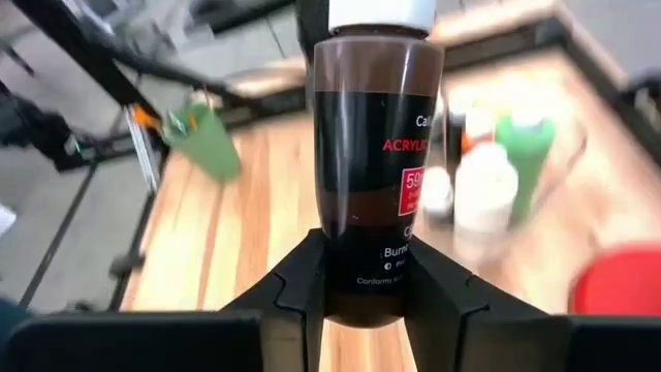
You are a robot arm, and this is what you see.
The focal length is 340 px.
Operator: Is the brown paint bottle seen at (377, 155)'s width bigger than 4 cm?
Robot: nope
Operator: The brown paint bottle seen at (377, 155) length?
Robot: approx. 7.6 cm
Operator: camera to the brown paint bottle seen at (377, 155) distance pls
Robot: approx. 7.8 cm
